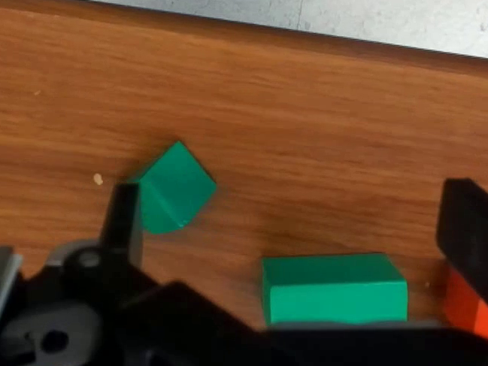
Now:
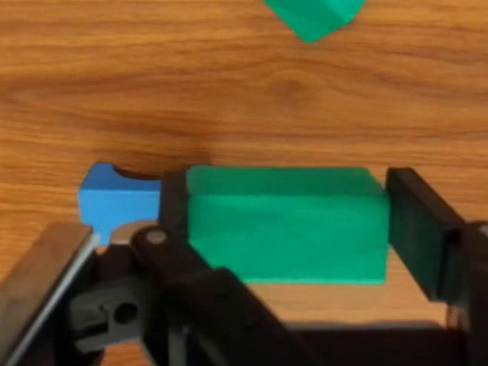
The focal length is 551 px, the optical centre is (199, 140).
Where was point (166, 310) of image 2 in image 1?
on the gripper
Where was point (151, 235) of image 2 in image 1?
on the gripper
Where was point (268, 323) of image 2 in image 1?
on the gripper
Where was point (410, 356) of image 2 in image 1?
on the gripper
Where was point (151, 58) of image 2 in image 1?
[5, 230]
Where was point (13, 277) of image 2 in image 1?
on the gripper
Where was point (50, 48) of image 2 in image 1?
out of view
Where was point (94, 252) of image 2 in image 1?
on the gripper
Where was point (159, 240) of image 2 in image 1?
on the gripper
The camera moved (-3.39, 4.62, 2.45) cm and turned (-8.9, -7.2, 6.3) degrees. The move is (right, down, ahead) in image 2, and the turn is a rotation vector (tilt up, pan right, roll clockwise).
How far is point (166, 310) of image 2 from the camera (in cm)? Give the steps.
In image 1: it moves with the camera, so can't triangulate
Estimated depth ≈ 10.2 cm
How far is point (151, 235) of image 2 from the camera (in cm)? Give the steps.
In image 1: it moves with the camera, so can't triangulate
Estimated depth ≈ 12.1 cm
